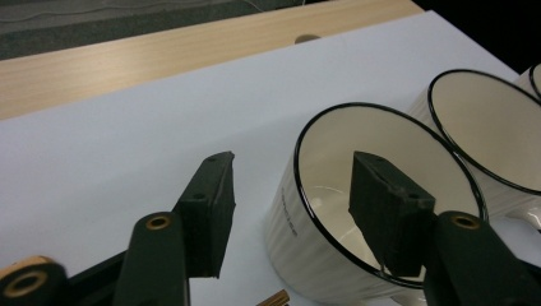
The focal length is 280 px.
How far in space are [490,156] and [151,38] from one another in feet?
1.115

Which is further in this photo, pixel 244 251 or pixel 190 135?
pixel 190 135

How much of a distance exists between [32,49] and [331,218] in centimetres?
143.9

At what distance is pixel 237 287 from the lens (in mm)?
175

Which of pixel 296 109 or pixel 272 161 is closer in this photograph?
pixel 272 161

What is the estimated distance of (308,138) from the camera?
0.134 metres

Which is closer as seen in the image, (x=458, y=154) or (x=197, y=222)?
(x=197, y=222)

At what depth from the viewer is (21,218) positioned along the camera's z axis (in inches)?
6.91

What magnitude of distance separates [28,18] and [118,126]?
1476mm

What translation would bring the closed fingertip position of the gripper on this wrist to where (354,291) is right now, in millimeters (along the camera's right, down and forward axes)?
(28, 54, 9)

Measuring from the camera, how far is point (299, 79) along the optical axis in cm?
28.7

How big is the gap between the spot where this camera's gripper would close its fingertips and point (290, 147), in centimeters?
12.7

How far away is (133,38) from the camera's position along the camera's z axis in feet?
1.015

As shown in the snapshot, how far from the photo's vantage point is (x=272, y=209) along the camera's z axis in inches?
6.75

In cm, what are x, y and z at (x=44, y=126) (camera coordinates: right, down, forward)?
(-17.5, -2.1, 21.2)

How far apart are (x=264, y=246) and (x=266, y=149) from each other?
0.080 metres

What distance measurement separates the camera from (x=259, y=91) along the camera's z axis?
26.9 centimetres

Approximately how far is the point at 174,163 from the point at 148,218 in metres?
0.154

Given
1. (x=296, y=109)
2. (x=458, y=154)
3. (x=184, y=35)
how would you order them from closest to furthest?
(x=458, y=154) → (x=296, y=109) → (x=184, y=35)

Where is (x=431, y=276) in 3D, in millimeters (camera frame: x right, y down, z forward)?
(37, 28, 63)

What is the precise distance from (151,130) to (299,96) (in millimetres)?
141

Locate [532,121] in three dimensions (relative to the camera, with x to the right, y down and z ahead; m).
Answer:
(0.163, -0.020, 0.170)

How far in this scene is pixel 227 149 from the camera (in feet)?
0.746

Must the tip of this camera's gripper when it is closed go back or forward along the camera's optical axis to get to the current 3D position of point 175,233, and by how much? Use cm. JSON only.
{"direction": "back", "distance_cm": 5.3}

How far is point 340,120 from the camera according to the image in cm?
14.4

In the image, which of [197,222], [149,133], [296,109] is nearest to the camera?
[197,222]

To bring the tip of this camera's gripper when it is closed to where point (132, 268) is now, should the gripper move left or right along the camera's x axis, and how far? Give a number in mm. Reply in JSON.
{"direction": "left", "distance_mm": 35}
